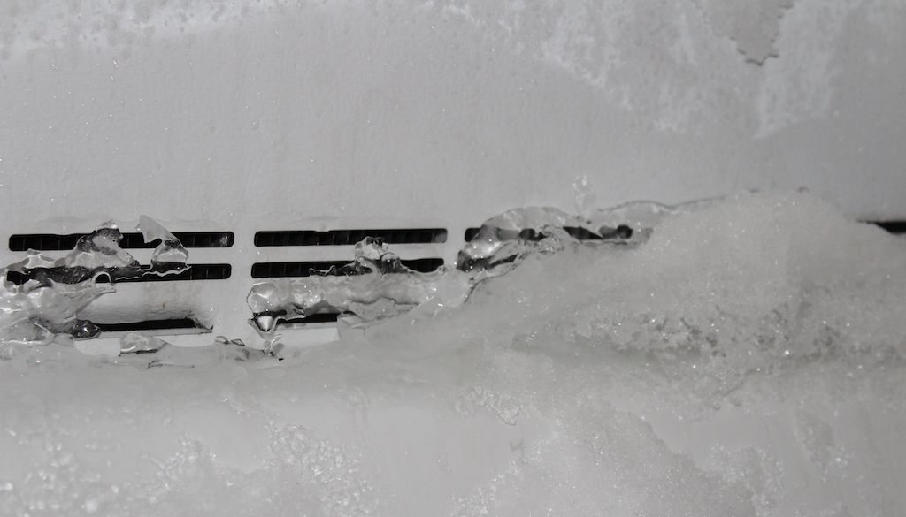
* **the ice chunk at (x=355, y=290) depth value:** 307 mm.
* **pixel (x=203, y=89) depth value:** 294 mm.
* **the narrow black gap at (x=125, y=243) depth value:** 292 mm.
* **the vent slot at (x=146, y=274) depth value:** 295 mm.
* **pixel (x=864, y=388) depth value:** 335 mm.
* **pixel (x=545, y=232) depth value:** 316 mm.
